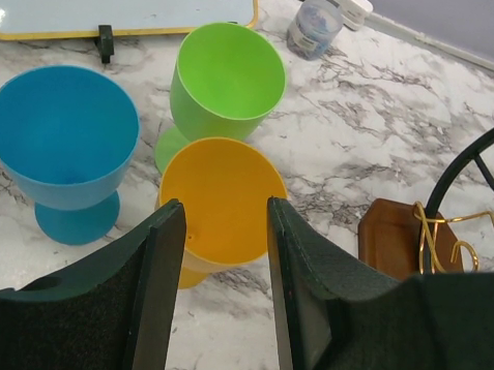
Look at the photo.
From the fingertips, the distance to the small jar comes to 16.1in.
